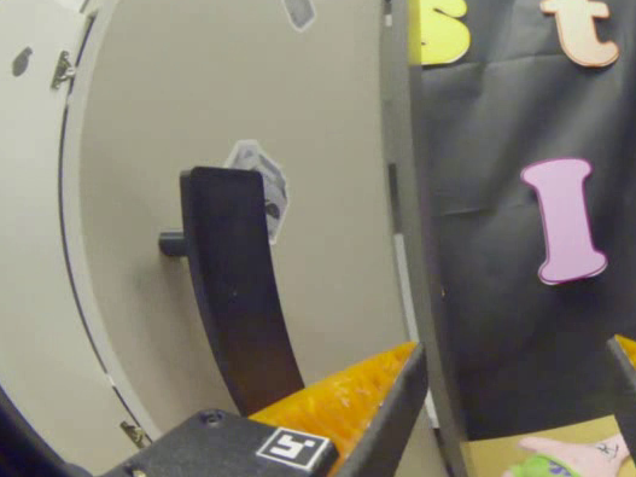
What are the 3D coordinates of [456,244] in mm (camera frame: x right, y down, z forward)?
(299, 17, 801)

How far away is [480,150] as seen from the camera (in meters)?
0.769

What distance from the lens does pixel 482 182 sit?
772mm

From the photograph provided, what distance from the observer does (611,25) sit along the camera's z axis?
0.640 meters

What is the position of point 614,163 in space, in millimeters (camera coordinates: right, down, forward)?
(641, -185, 649)

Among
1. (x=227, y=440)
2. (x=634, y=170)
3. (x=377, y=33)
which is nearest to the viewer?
(x=227, y=440)

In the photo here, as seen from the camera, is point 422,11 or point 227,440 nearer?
point 227,440

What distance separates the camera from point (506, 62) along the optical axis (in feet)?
2.415

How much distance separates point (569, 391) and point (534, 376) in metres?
0.110

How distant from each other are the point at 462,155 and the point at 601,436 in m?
0.795

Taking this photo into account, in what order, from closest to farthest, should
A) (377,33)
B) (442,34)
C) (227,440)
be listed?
(227,440) < (377,33) < (442,34)

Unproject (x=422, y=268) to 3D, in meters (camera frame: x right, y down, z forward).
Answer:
(0.088, 0.029, 0.318)

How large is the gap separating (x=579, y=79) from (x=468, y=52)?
0.285 m

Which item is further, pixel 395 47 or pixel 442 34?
pixel 442 34

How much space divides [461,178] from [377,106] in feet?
1.835

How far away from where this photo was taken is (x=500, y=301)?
2.529 feet

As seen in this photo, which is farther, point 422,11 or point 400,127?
point 422,11

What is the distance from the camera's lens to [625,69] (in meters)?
0.621

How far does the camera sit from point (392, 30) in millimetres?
303

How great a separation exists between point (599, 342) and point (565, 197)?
0.410 metres

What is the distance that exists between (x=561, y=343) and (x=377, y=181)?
2.391ft

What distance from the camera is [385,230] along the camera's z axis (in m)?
0.306

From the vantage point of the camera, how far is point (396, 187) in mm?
317
